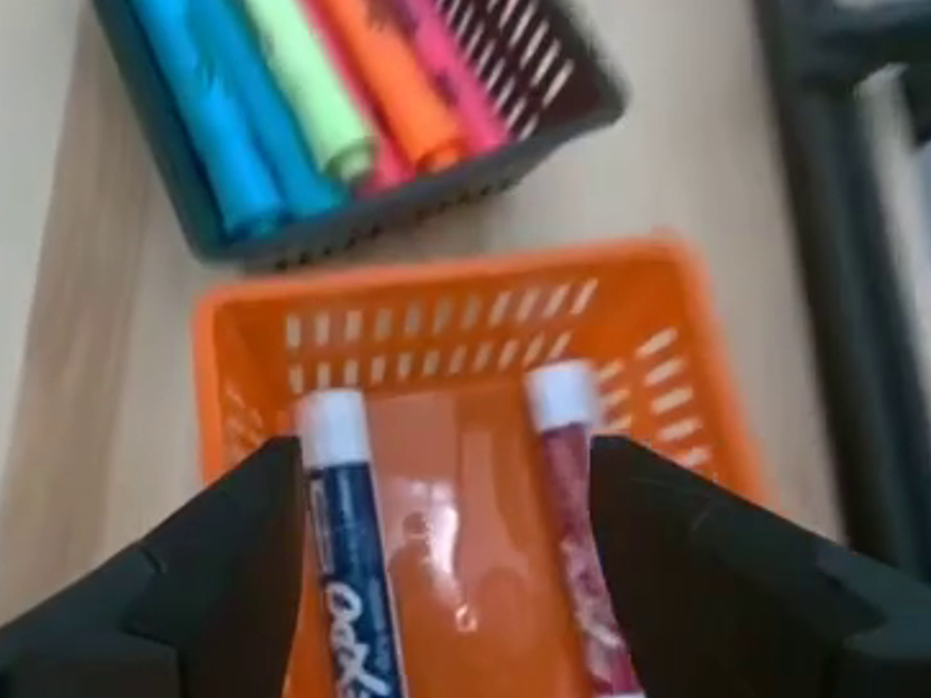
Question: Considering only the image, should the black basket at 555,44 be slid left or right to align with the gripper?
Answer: left

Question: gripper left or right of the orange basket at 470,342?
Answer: left

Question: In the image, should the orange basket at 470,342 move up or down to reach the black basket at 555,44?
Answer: up

